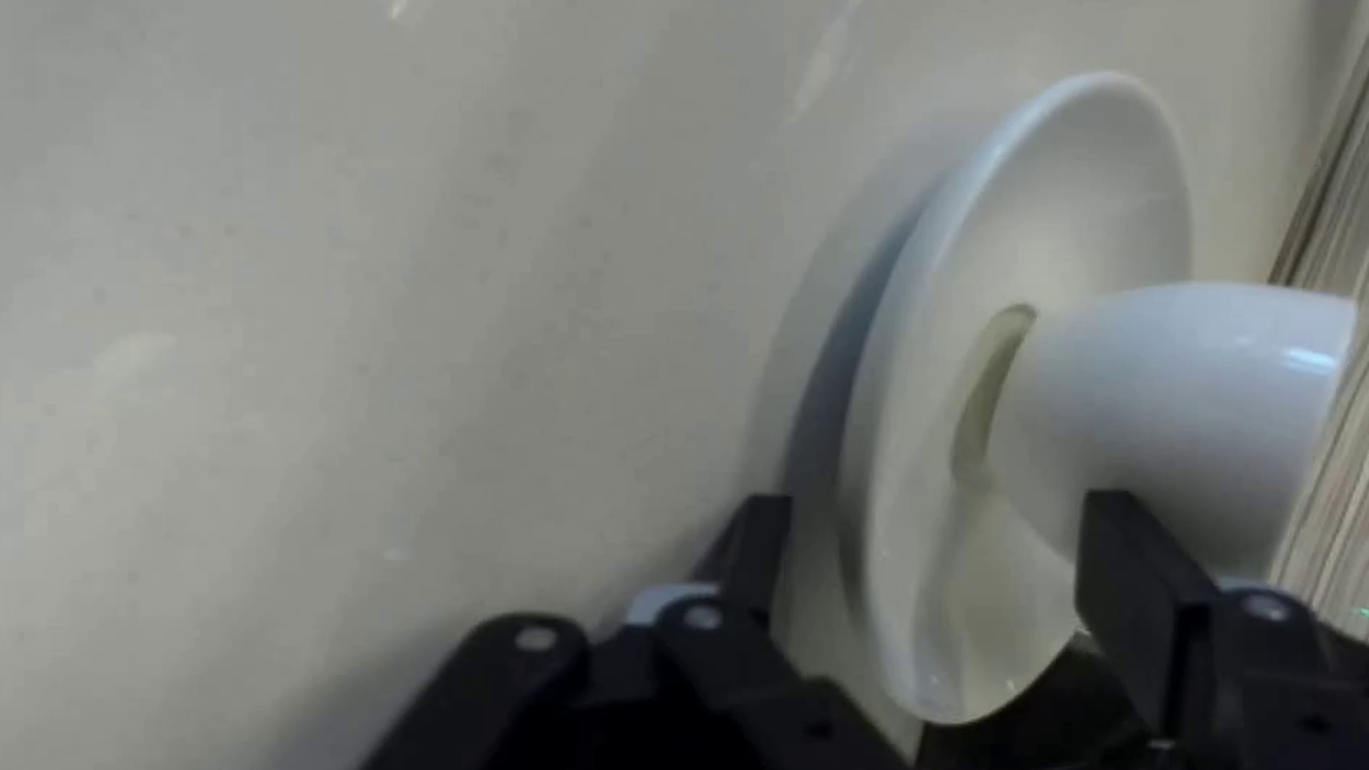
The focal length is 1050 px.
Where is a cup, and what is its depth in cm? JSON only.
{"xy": [1177, 397], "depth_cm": 16.6}
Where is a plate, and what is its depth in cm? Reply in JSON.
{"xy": [929, 513], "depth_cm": 20.0}
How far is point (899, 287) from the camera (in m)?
0.161
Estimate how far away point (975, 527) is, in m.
0.215
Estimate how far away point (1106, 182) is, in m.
0.206
